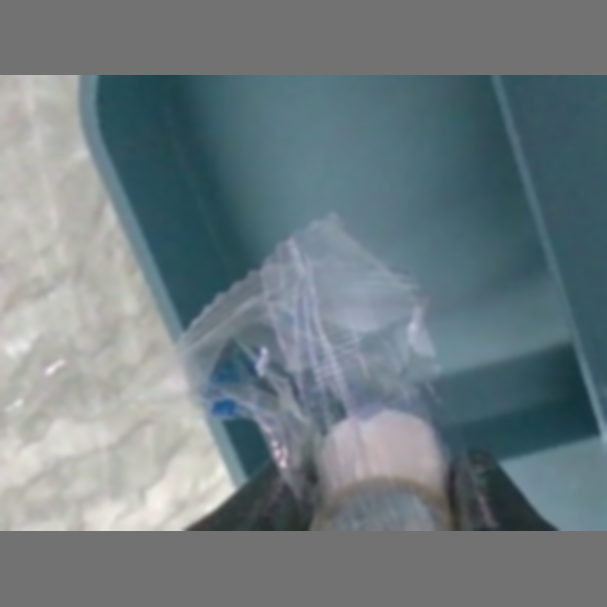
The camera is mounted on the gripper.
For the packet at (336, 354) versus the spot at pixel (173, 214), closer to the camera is the packet at (336, 354).
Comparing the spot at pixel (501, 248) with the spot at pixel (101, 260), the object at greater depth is the spot at pixel (101, 260).
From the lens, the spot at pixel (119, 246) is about 21.1 cm away.
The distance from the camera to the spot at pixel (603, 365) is 18.4 cm.
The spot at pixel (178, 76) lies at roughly 19.3 cm from the camera.
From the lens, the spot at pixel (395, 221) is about 19.0 cm away.
